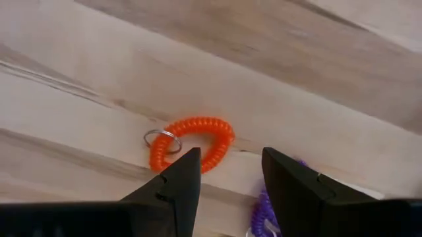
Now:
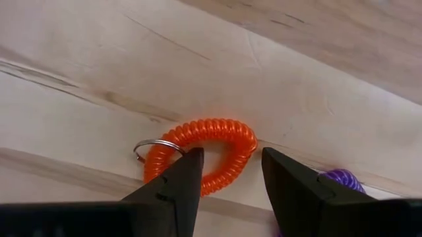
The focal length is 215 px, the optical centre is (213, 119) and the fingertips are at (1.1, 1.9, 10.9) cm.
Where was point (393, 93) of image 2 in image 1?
[330, 100]
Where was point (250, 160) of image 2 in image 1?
[229, 149]
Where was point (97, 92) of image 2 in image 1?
[113, 100]
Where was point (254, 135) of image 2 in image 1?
[232, 130]
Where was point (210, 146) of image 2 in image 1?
[197, 138]
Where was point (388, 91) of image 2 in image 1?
[327, 99]
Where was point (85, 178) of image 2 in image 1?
[101, 163]
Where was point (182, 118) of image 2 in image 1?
[174, 118]
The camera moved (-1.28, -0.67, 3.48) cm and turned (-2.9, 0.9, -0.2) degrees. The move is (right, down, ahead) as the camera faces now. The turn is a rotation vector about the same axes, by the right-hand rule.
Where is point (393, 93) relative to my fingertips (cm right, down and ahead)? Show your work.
In image 1: (330, 100)
Lens distortion: small
With the camera's turn undone = (330, 100) rotated by (2.9, -0.9, 0.2) degrees = (326, 90)
Shift in x = 326 - 393 = -67 px
Pixels from centre = 326 - 213 = 113 px
Depth = (focal length * move right - pixels from centre * move ahead) / shift = (215 * (-1.28) - 113 * 3.48) / (-67) = (-275.2 - 393.24) / (-67) = -668.44 / (-67) = 10.0 cm
Right of the camera ~ 8.5 cm
Down from the camera ~ -1.2 cm
From the fingertips = (right, down, depth) - fingertips = (8.5, -1.2, 10.0) - (1.1, 1.9, 10.9) = (7.4, -3.1, -0.9) cm
Between the fingers? no
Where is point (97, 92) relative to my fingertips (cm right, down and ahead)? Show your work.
In image 1: (113, 100)
Lens distortion: small
With the camera's turn undone = (113, 100) rotated by (2.9, -0.9, 0.2) degrees = (108, 88)
Shift in x = 108 - 97 = 11 px
Pixels from centre = 108 - 213 = -105 px
Depth = (focal length * move right - pixels from centre * move ahead) / shift = (215 * (-1.28) - (-105) * 3.48) / 11 = (-275.2 - (-365.4)) / 11 = 90.2 / 11 = 8.2 cm
Right of the camera = (x - centre x) * depth / focal length = (97 - 213) * 8.2 / 215 = -4.4 cm
Down from the camera = (y - centre y) * depth / focal length = (92 - 119) * 8.2 / 215 = -1.0 cm
From the fingertips = (right, down, depth) - fingertips = (-4.4, -1.0, 8.2) - (1.1, 1.9, 10.9) = (-5.5, -2.9, -2.7) cm
Between the fingers? no
